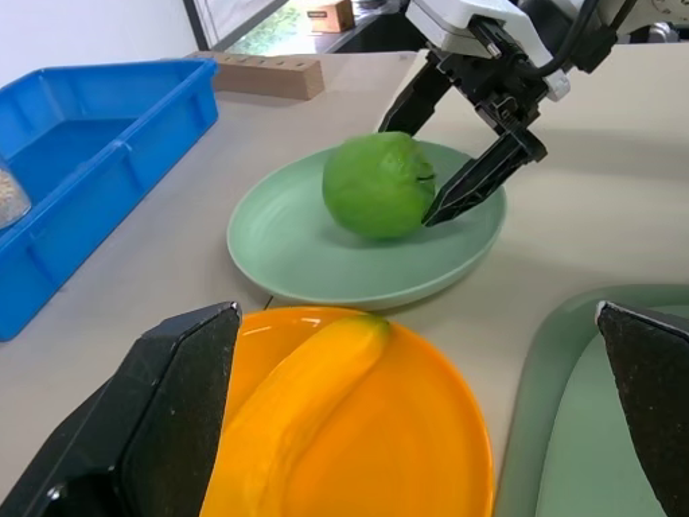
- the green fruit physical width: 7.1 cm
